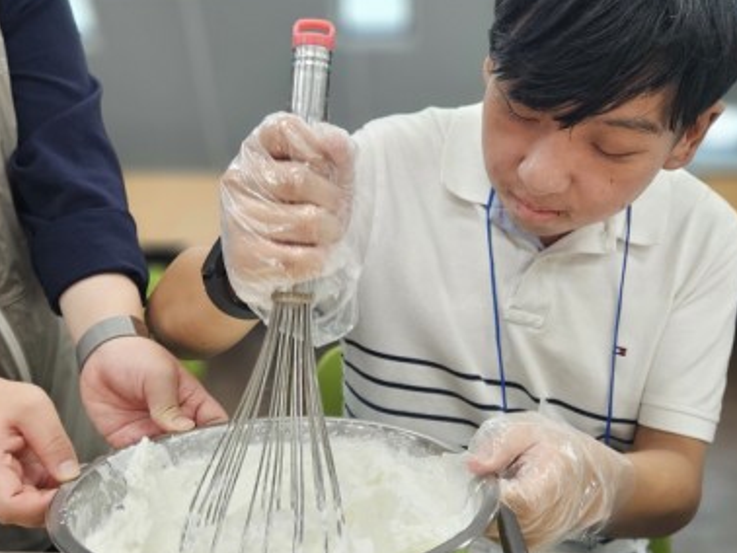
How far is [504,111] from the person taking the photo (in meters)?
1.02

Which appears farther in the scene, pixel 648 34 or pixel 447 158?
pixel 447 158

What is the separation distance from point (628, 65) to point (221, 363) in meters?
3.03

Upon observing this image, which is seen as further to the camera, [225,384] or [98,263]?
[225,384]

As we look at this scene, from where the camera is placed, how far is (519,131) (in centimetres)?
101

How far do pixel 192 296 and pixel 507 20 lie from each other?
44 centimetres

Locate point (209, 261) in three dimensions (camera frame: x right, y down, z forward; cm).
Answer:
(-16, -1, 105)

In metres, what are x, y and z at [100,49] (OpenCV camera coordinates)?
(-1.31, -1.11, 5.05)

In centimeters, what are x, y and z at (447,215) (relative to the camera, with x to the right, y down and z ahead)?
(9, -7, 124)

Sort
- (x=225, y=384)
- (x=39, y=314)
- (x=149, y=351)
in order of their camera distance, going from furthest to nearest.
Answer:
(x=225, y=384), (x=39, y=314), (x=149, y=351)

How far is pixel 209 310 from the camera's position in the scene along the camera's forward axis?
110 cm

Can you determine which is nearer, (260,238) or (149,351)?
(260,238)

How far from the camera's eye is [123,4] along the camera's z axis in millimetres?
4847

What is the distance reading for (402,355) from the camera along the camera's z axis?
1.25 m

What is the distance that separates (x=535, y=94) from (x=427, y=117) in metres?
0.35

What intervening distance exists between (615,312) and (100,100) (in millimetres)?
652

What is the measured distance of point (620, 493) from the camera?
106cm

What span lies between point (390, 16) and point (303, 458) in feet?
13.8

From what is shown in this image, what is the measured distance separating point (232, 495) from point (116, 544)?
12 centimetres

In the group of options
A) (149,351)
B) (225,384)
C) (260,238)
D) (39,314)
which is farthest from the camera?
(225,384)

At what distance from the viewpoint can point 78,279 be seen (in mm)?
1115

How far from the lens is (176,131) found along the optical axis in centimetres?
543

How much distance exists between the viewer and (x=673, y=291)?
3.89 ft
